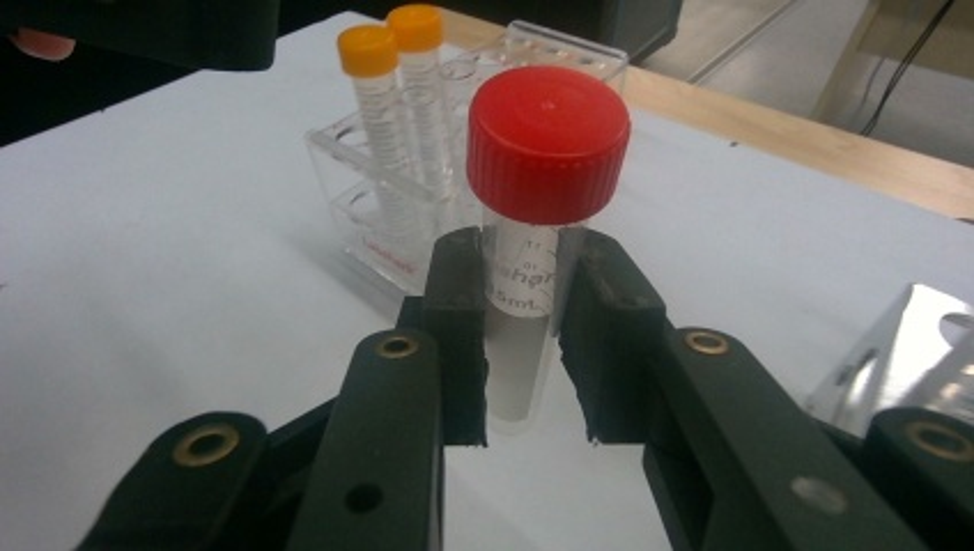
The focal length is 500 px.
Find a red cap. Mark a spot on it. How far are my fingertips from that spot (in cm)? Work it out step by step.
Where the fingertips would meet: at (525, 304), depth ≈ 11.2 cm
Red cap: at (550, 118), depth ≈ 5.9 cm
Ahead = object depth - fingertip depth = 5.9 - 11.2 = -5.3 cm
Right of the fingertips ≈ -0.1 cm
Down from the fingertips ≈ -2.5 cm
Straight-line distance = √(ahead² + right² + down²) = √((-5.3)² + (-0.1)² + (-2.5)²) = 5.9 cm
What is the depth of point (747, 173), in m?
0.315
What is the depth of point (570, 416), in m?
0.208
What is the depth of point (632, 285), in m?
0.080
